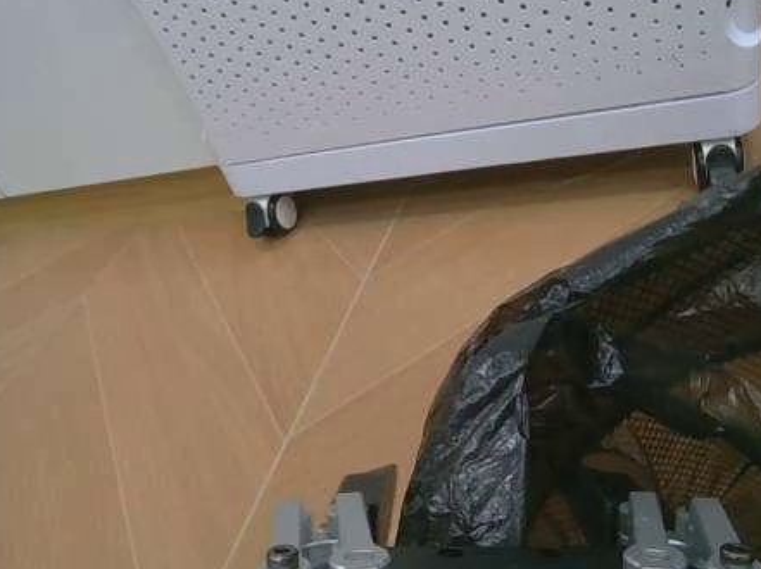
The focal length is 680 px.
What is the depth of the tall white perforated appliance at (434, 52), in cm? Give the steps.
Real span ≈ 54.6 cm
Opposite edges: (168, 52), (760, 52)
Span in pixels = 760 - 168 = 592 px
Distance from the camera = focal length * real span / span in pixels = 680 * 54.6 / 592 = 62.7 cm
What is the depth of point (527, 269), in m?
0.667
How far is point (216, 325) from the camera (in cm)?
75.4
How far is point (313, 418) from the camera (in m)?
0.615
